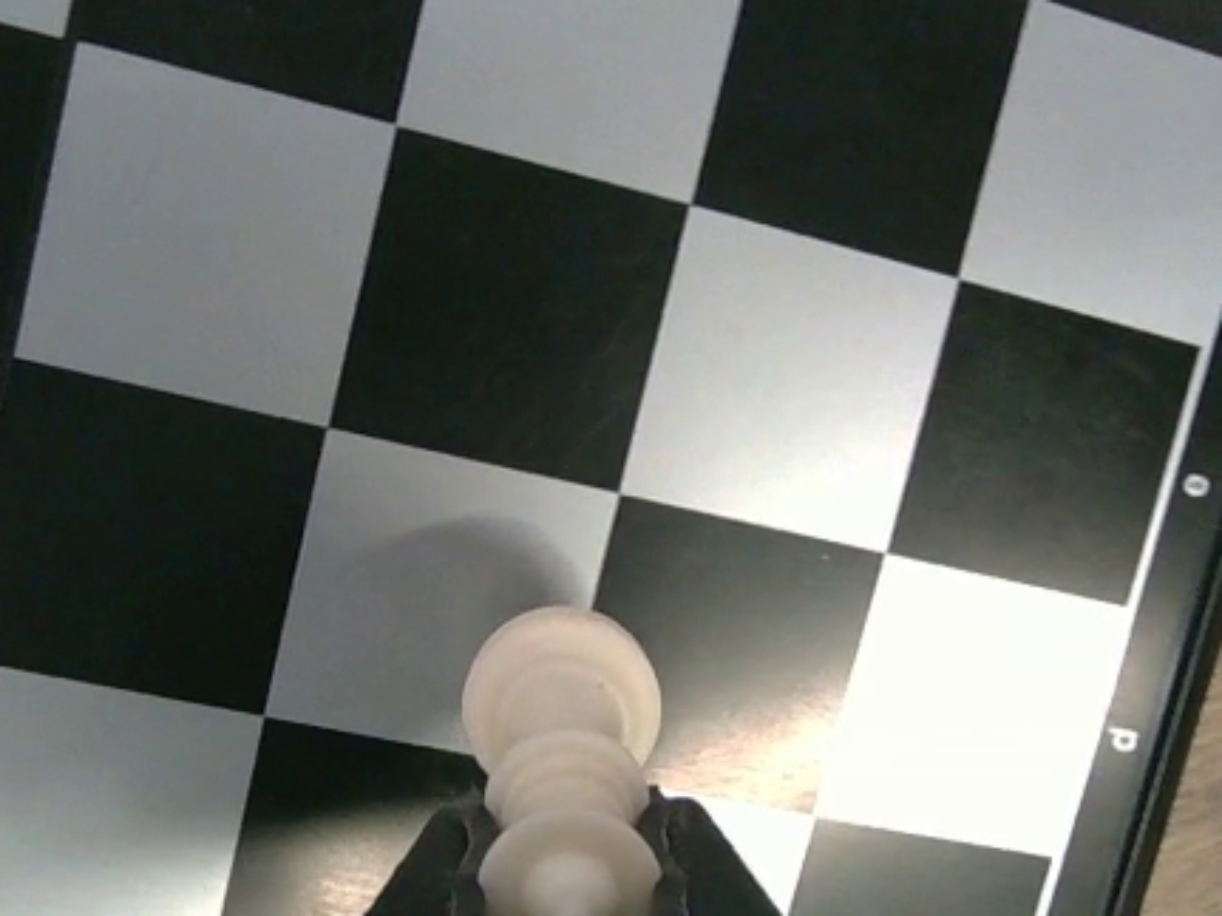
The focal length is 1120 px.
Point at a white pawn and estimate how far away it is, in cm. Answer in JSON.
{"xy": [562, 693], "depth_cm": 9.9}
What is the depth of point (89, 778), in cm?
11.6
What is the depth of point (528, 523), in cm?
11.9
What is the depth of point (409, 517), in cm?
11.7
